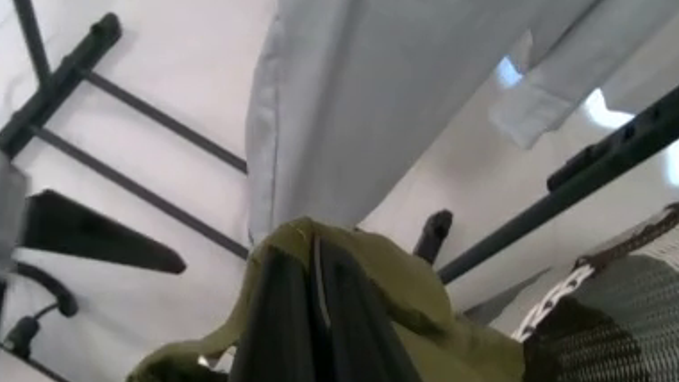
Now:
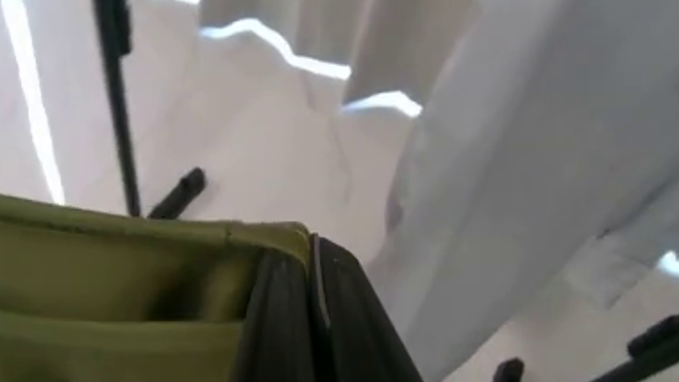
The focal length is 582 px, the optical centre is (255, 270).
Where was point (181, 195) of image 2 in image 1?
[94, 43]
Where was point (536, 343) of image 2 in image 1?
[464, 192]
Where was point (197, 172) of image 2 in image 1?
[110, 17]
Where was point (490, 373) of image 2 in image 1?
[420, 225]
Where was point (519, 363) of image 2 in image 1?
[448, 214]
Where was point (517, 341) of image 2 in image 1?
[445, 193]
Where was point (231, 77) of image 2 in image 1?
out of view
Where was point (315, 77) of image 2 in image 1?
out of view
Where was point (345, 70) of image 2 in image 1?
out of view
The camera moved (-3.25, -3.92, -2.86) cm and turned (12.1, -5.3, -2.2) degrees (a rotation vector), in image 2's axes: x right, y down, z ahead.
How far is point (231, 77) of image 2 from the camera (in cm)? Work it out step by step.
In image 1: out of view, so can't triangulate
Depth by eye: about 136.7 cm
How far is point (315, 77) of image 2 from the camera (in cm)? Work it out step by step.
In image 1: out of view, so can't triangulate
Depth by eye: about 138.6 cm
